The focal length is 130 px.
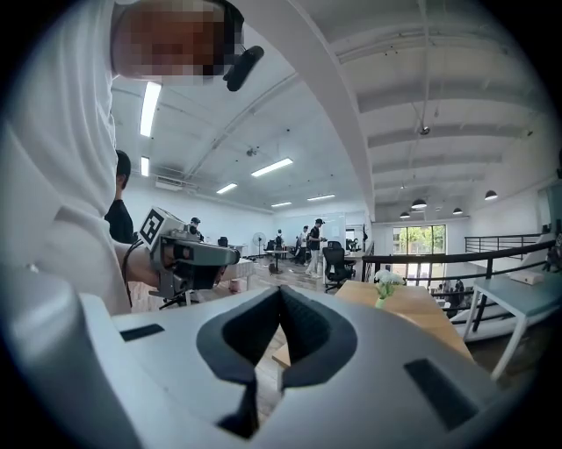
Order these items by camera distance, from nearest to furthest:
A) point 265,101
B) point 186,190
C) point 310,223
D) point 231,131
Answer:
point 265,101
point 231,131
point 186,190
point 310,223

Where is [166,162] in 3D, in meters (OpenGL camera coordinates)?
(-3.634, 1.910, -3.239)

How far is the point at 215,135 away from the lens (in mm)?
2557

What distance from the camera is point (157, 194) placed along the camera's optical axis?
404.7 cm

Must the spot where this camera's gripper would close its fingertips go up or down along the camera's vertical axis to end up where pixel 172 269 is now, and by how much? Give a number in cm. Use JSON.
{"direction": "down", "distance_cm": 2.7}

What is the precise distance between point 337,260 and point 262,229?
17.482 feet

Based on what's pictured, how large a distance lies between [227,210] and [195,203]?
154.8 centimetres

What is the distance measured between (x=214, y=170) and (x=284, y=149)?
275.1cm

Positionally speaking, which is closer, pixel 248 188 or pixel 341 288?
pixel 341 288

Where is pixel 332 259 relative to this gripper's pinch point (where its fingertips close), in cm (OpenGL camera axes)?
(105.3, -68.9, -241.3)

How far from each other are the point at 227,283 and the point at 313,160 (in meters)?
4.44

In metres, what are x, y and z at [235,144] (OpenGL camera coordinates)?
(-1.207, 2.119, -3.185)

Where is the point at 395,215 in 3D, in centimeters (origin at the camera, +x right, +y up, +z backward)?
(617.0, 38.3, -579.3)

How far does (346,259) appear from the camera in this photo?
271.4 cm

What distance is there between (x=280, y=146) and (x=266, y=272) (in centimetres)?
402.4

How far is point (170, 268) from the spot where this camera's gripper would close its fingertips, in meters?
0.19

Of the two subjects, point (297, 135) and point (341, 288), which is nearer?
point (341, 288)

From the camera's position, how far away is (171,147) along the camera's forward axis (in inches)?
104.39

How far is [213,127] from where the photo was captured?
90.94 inches

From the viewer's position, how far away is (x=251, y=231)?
7.01 m

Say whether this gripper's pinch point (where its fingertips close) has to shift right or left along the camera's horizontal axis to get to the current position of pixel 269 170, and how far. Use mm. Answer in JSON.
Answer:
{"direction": "left", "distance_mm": 264}

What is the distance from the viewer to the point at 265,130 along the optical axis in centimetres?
275.6

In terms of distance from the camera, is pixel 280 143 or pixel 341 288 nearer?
pixel 341 288

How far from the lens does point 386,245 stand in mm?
6089

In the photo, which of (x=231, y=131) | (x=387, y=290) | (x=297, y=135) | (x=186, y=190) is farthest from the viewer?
(x=186, y=190)

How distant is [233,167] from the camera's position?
14.451ft

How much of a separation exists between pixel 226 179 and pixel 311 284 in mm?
5037
